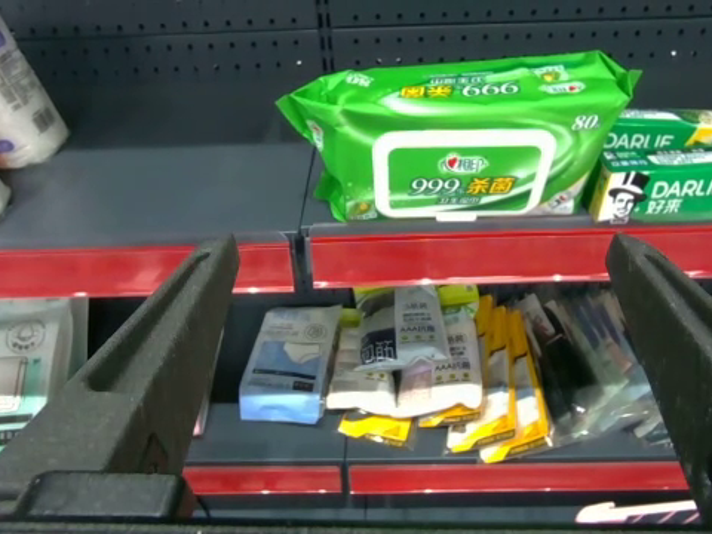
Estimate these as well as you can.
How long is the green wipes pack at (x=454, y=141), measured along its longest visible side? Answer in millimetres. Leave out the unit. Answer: 200
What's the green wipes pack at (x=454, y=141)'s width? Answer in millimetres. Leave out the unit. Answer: 112
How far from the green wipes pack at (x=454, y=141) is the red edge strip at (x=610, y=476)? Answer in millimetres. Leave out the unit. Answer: 681
